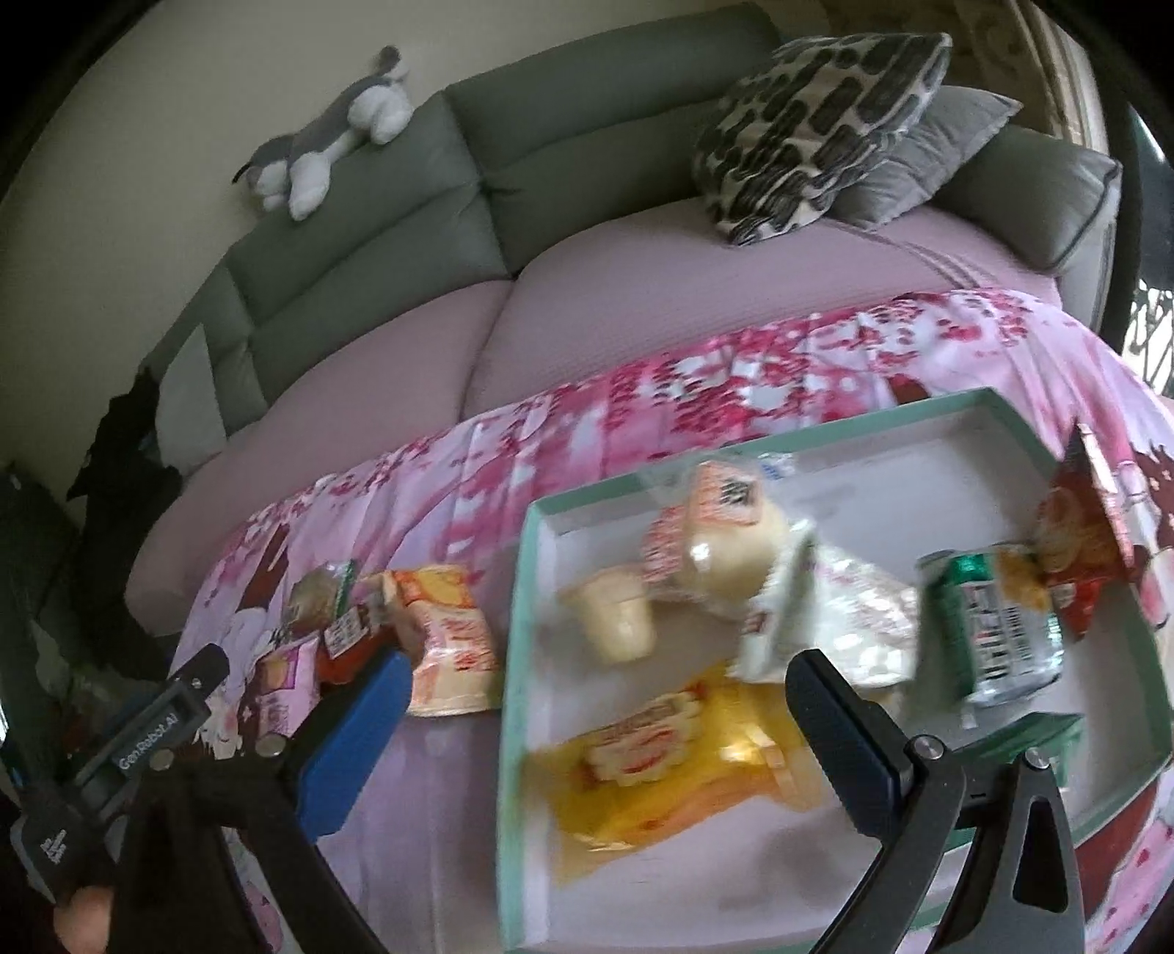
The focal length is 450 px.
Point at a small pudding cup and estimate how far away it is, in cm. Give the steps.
Pixel: (616, 616)
Endpoints: (599, 571), (625, 662)
Size in pixels = √((625 − 599)² + (662 − 571)²) = 95 px
Physical size ≈ 4.1 cm
Distance from the camera = focal length × physical size ÷ size in pixels = 450 × 4.1 ÷ 95 = 19.4 cm
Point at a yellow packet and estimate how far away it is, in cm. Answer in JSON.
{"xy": [660, 764], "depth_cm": 12.3}
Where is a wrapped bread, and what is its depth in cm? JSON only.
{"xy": [726, 535], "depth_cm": 17.3}
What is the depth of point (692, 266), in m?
0.435
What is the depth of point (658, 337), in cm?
38.2
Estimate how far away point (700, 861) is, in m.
0.135
